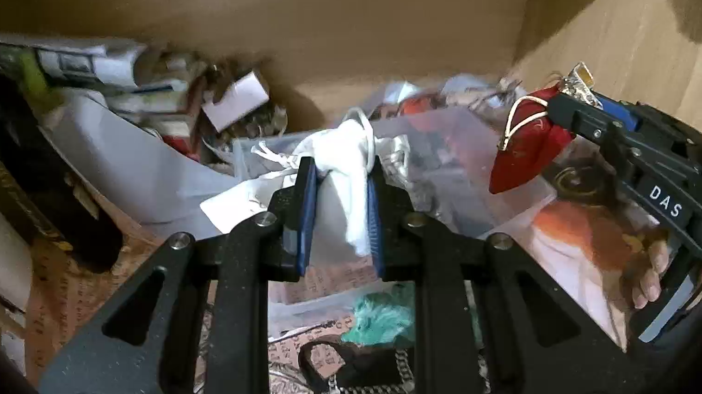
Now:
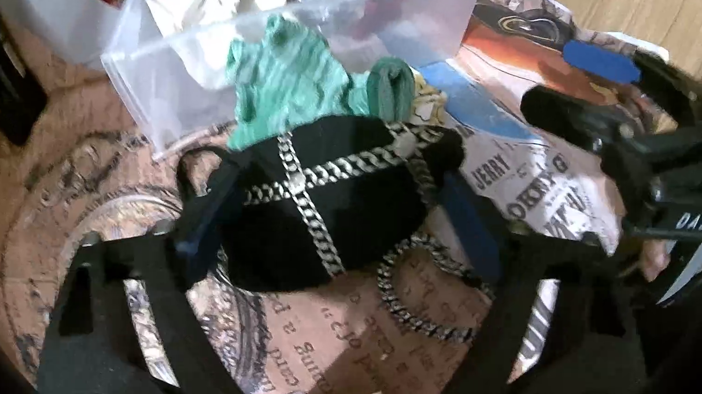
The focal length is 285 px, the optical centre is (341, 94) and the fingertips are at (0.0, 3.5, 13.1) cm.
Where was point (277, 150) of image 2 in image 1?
[393, 359]
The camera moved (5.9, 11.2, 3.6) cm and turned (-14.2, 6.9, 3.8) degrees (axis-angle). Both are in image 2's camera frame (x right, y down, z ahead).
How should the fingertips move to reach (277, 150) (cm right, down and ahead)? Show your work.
Same point in image 1: (393, 359)
Lens distortion: too large to triangulate
Estimated depth ≈ 11.9 cm
Right of the camera ≈ -2.8 cm
Down from the camera ≈ 2.5 cm
Offset = (right, down, depth) − fingertips = (-2.8, 2.5, 11.9) − (0.0, 3.5, 13.1) = (-2.8, -1.0, -1.2) cm
Is that point where the fingertips would close? maybe
